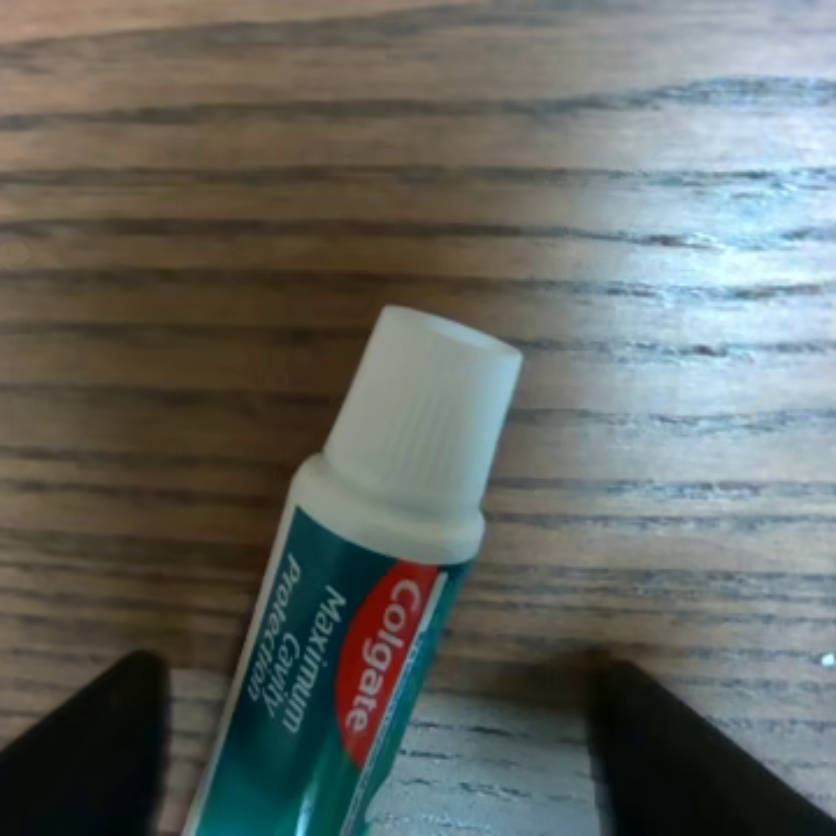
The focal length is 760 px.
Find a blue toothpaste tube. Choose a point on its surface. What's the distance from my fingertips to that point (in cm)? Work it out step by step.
Where the fingertips would meet: at (385, 689), depth ≈ 9.5 cm
Blue toothpaste tube: at (382, 519), depth ≈ 8.1 cm
Ahead = object depth - fingertip depth = 8.1 - 9.5 = -1.4 cm
Right of the fingertips ≈ 0.0 cm
Down from the fingertips ≈ -2.3 cm
Distance = √(ahead² + right² + down²) = √((-1.4)² + 0.0² + (-2.3)²) = 2.7 cm
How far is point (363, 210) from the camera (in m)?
0.095
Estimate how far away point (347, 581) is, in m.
0.081
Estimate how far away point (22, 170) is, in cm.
10.1
